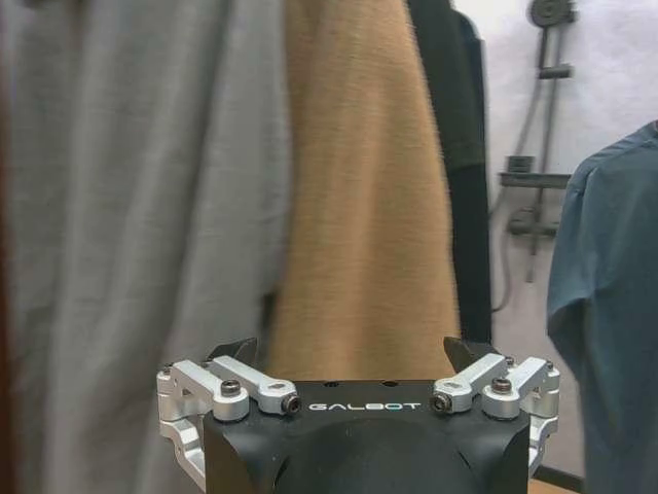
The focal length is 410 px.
Prompt: What's the camera's distance to the spot at pixel (421,94)? Reply in plain English.
Response: The distance from the camera to the spot at pixel (421,94) is 0.237 m.

Prompt: Of the spot at pixel (559,449) and the spot at pixel (15,377), which lies nearer to the camera? Reply in plain English.
Response: Of the spot at pixel (559,449) and the spot at pixel (15,377), the camera is closer to the spot at pixel (15,377).

Prompt: The spot at pixel (141,458) — depth? Reply in plain English.
Response: The distance from the camera to the spot at pixel (141,458) is 0.245 m.

Prompt: Find the depth of the spot at pixel (107,248). Reply in plain English.
Response: The camera sees the spot at pixel (107,248) at a depth of 0.245 m.

Prompt: Say the depth of the spot at pixel (19,68). Reply in plain English.
Response: The estimated depth of the spot at pixel (19,68) from the camera is 0.260 m.

